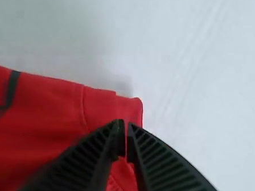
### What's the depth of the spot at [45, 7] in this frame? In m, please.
0.152 metres

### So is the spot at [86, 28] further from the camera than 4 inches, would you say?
yep

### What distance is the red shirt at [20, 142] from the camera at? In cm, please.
15.1 centimetres

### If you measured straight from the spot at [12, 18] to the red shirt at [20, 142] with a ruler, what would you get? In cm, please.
7.2 centimetres

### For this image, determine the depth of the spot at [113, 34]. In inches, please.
6.2 inches

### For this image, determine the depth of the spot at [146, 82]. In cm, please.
16.5 centimetres

